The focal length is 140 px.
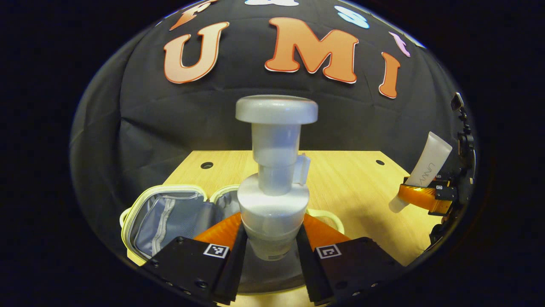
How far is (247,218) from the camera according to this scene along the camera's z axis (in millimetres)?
84

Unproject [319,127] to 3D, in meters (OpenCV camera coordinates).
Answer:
(0.220, -0.153, 0.599)

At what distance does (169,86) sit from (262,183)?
0.67 metres

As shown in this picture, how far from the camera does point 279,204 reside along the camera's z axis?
0.254 feet

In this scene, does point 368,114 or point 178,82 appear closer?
point 178,82

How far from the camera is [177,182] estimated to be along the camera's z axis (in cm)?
42.3

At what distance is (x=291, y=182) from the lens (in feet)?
0.27

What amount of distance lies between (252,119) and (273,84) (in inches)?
19.46

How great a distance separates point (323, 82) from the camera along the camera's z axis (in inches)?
17.82

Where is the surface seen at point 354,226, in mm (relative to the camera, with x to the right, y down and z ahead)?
(226, 221, 278)

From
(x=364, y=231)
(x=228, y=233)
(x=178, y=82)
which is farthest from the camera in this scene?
(x=178, y=82)

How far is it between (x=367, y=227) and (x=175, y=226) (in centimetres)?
50.3

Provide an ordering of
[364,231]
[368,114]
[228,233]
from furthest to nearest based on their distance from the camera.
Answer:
1. [368,114]
2. [364,231]
3. [228,233]

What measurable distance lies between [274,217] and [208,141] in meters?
0.65

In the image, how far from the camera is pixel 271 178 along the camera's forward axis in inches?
2.96

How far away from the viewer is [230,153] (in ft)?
2.18

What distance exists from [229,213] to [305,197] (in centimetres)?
31.1

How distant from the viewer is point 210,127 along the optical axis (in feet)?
1.86

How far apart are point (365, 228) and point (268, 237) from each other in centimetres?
35.6

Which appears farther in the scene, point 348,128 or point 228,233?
point 348,128

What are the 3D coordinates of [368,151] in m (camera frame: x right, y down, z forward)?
(0.606, -0.035, 0.711)

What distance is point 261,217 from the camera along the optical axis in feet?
0.24

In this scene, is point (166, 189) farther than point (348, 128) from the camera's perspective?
No
